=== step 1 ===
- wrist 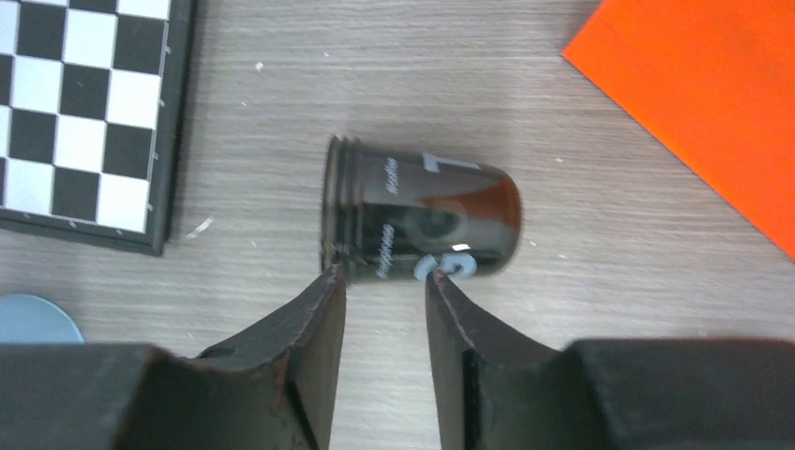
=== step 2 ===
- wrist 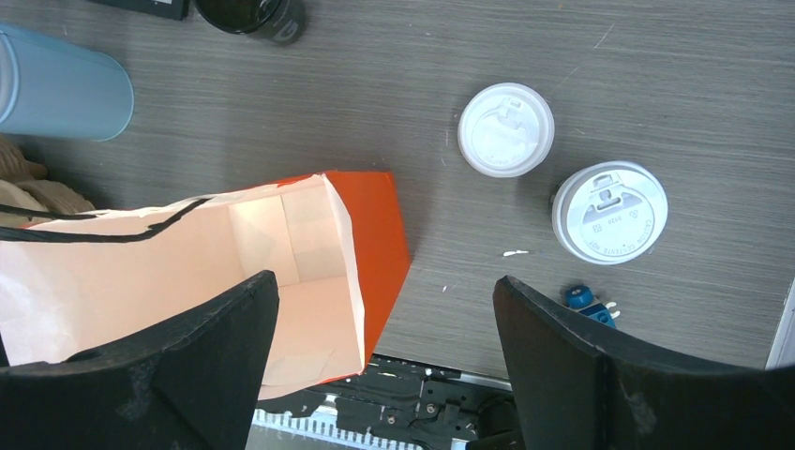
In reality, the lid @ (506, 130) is 9.5 cm wide.
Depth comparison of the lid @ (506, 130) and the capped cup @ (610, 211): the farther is the lid.
